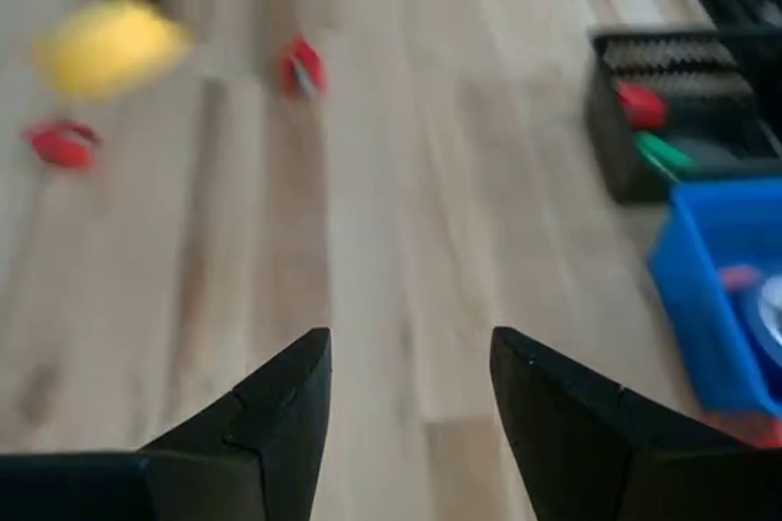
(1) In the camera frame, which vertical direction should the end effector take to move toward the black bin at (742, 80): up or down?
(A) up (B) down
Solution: (A)
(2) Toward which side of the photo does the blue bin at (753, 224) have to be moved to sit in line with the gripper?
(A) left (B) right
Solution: (A)
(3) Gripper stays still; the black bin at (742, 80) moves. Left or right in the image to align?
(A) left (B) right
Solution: (A)
